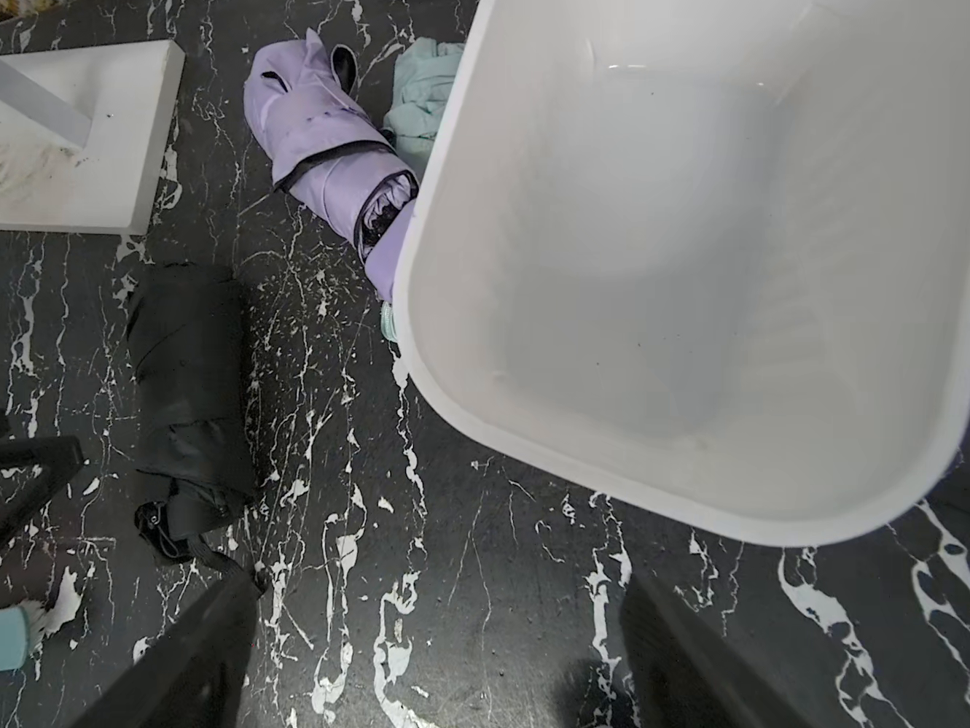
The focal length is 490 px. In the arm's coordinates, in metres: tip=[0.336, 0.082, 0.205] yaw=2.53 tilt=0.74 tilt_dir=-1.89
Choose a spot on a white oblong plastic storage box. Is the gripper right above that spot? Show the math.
White oblong plastic storage box: pixel (443, 197)
Where the gripper would land: (529, 501)
Error right in the picture ≈ -0.017 m
Error up in the picture ≈ 0.114 m
Picture right, in the arm's axes = (cos(yaw), sin(yaw)) = (cos(2.53), sin(2.53)) = (-0.819, 0.574)
Picture up, in the arm's axes = (-sin(yaw), cos(yaw)) = (-0.574, -0.819)
Move = error right × picture right + error up × picture up = -0.017 × (-0.819, 0.574) + 0.114 × (-0.574, -0.819) = (-0.052, -0.103) m
New position = tip + move = (0.336, 0.082) + (-0.052, -0.103) = (0.284, -0.021) m
Distance to move = √((-0.052)² + (-0.103)²) = 0.115 m
Lined up (within 0.02 m)? 0.115 ≥ 0.02, so no
